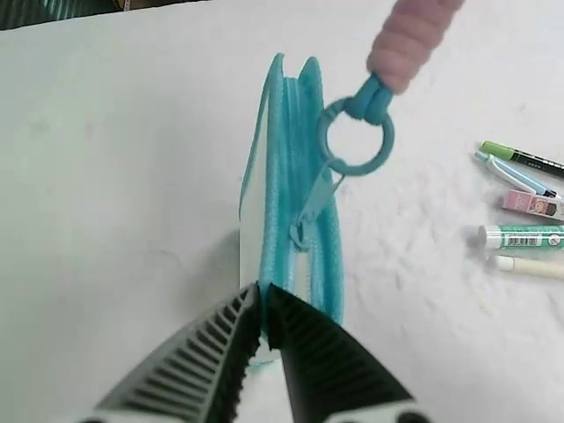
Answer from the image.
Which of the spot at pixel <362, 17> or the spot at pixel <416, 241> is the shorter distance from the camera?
The nearer one is the spot at pixel <416, 241>.
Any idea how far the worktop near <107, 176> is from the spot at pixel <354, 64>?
264 mm or so.
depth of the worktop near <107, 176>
It's about 378 mm away.
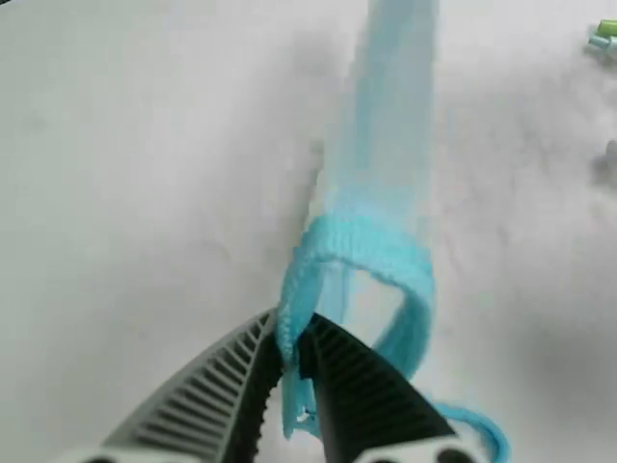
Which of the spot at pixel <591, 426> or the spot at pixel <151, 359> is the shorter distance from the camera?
The nearer one is the spot at pixel <591, 426>.
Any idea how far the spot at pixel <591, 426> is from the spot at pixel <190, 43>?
402 mm or so.
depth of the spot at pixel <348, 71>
It's about 333 mm away.
